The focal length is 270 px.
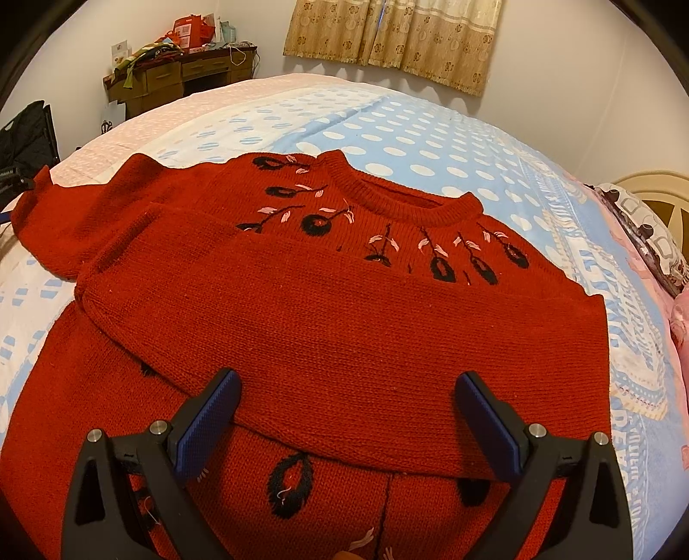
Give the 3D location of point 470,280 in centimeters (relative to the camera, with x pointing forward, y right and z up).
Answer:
(17.3, 8.8, 1.1)

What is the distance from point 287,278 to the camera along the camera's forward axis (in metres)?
0.144

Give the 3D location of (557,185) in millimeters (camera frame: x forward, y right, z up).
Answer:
(450, 512, 271)

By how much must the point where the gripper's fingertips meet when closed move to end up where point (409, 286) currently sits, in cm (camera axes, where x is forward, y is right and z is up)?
(2.5, 3.6, 4.2)

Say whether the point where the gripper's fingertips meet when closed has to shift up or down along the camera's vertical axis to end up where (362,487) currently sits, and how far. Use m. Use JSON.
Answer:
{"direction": "down", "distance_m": 0.037}

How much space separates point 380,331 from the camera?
130 mm

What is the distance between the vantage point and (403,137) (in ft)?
1.219

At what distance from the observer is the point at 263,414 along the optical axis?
0.095m

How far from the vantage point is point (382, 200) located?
21.2cm

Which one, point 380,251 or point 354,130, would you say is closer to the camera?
point 380,251

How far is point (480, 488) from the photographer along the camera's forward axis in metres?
0.082

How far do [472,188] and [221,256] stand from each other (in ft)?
0.955

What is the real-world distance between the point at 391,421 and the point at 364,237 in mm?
124

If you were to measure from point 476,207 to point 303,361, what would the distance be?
218 millimetres

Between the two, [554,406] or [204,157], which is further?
[204,157]

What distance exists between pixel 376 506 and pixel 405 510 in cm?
1.2

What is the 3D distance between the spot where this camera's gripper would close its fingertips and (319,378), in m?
0.024

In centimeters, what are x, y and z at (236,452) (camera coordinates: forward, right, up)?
(8.5, -4.4, -6.2)

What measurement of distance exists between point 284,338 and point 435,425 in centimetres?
7.8

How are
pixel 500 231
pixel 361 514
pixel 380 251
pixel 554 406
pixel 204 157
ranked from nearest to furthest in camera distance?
pixel 361 514 < pixel 554 406 < pixel 380 251 < pixel 500 231 < pixel 204 157

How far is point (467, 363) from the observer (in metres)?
0.123

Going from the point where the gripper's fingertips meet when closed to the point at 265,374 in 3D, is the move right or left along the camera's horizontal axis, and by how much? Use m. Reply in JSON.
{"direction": "left", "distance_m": 0.036}

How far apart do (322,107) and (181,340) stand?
49.9cm

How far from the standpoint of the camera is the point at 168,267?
0.130 m

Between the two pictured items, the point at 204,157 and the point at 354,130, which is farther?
the point at 354,130

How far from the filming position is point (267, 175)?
212 millimetres

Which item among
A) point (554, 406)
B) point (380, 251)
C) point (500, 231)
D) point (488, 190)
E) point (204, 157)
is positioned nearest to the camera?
point (554, 406)
